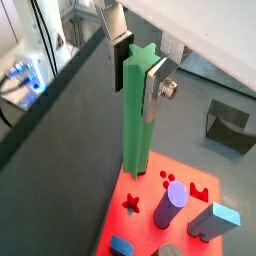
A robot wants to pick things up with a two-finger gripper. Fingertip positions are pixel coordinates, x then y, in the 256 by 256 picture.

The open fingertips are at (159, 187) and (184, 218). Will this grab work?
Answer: Yes

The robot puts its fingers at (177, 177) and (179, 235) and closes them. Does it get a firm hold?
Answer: Yes

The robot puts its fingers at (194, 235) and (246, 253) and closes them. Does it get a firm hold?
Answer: No

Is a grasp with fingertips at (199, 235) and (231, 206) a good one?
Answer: Yes

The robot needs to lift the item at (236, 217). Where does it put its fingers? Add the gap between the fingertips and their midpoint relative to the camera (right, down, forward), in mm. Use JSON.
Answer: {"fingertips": [[216, 200], [216, 241]], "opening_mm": 52, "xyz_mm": [150, 112, 256]}

